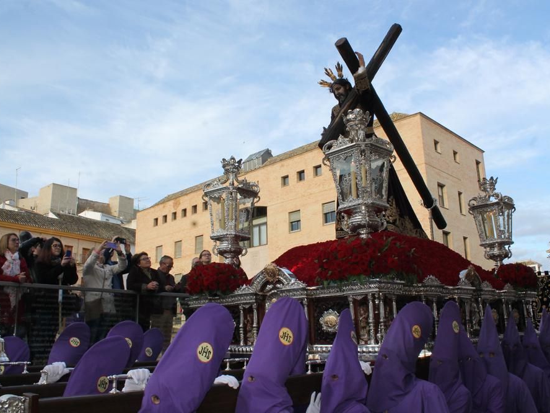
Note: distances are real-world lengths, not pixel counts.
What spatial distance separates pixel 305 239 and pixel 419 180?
775 inches

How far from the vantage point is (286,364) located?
144 inches

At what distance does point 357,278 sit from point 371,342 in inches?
24.4

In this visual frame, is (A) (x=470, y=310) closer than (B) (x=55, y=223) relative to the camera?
Yes

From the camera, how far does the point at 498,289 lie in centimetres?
781

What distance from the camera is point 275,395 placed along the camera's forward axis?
3467 millimetres

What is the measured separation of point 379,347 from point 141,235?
125 feet

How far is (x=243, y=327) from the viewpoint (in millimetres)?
6270

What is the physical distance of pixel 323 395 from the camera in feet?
12.6

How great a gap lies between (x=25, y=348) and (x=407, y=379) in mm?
4090

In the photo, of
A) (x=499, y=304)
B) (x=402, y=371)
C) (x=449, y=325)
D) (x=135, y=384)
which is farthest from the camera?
(x=499, y=304)

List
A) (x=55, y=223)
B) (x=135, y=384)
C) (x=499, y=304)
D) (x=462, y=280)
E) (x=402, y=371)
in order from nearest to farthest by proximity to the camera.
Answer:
(x=135, y=384), (x=402, y=371), (x=462, y=280), (x=499, y=304), (x=55, y=223)

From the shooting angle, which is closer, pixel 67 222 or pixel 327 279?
pixel 327 279

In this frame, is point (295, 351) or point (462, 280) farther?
point (462, 280)

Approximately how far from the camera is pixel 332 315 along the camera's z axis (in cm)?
542

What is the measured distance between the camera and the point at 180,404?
115 inches

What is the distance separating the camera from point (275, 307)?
12.7 feet

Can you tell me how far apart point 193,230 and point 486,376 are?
3141cm

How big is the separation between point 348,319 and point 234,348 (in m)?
2.38

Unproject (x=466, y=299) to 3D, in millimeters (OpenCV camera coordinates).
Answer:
(2357, 1146, 6543)

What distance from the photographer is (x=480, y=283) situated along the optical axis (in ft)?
22.9

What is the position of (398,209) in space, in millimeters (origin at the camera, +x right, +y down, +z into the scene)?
(1893, 52, 8166)

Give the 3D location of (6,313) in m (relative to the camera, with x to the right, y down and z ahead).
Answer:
(-3.31, 1.32, 6.64)
